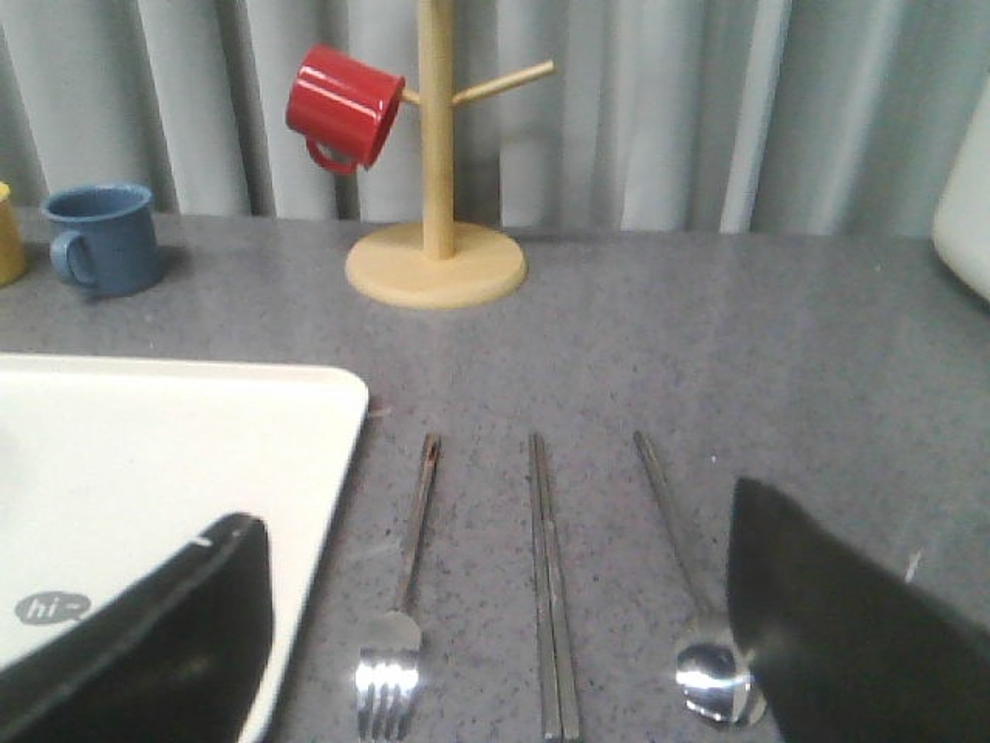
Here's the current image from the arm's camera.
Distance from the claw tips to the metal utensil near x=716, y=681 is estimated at 24.2 cm.
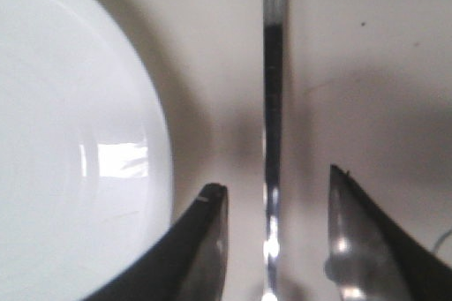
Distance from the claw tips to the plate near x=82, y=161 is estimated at 9.7 cm.
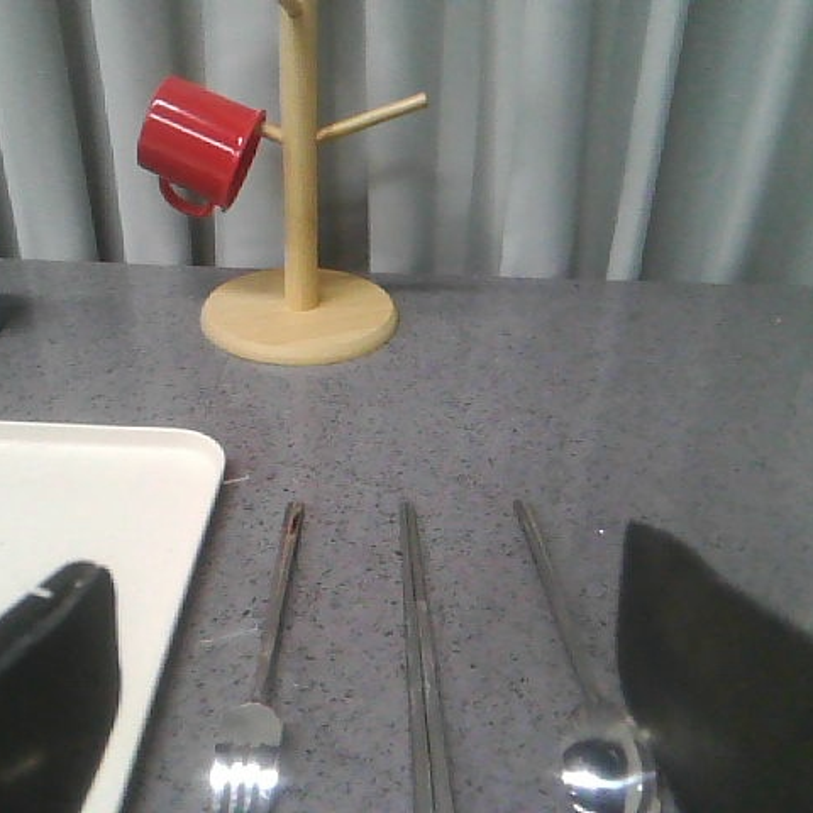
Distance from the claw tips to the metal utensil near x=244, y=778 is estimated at 22.5 cm.
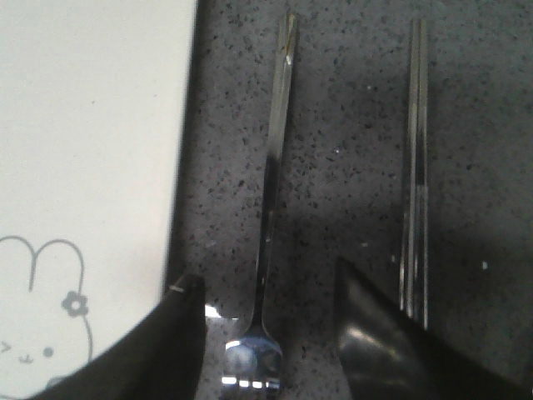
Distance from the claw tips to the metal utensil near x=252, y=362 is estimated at 7.2 cm.
